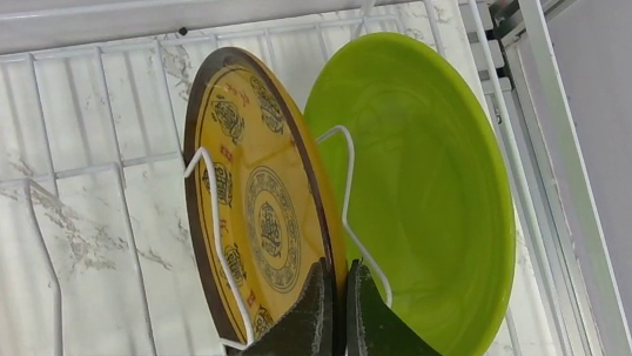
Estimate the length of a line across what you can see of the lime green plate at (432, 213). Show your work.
Actual span ~ 12.9 cm
Edge pixels: (363, 38), (489, 343)
Span in pixels = sqrt((489 - 363)**2 + (343 - 38)**2) = 330 px
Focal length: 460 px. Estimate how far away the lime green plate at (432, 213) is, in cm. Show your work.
Depth = focal length * actual span / span in pixels = 460 * 12.9 / 330 = 18.0 cm
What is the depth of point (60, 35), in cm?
23.7
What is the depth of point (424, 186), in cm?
19.0
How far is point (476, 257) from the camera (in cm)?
16.3
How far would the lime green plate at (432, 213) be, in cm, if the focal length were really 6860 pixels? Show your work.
Depth = focal length * actual span / span in pixels = 6860 * 12.9 / 330 = 268.2 cm
